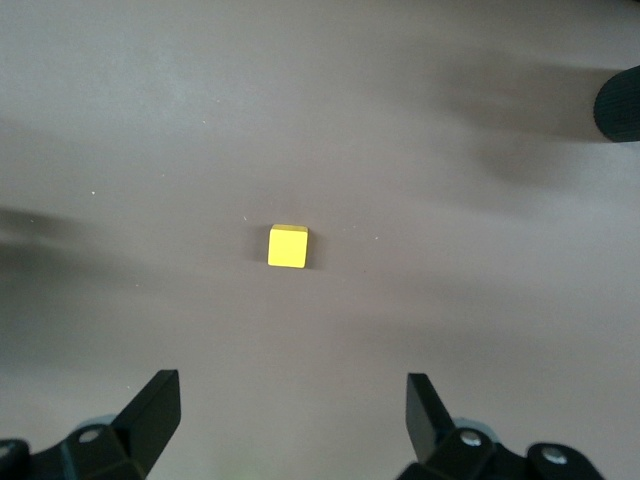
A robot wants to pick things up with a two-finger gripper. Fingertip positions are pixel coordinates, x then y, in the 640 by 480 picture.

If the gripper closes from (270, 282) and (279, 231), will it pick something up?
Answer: No

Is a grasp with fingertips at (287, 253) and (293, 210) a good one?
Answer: No

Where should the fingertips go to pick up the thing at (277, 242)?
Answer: [[264, 241], [314, 246]]

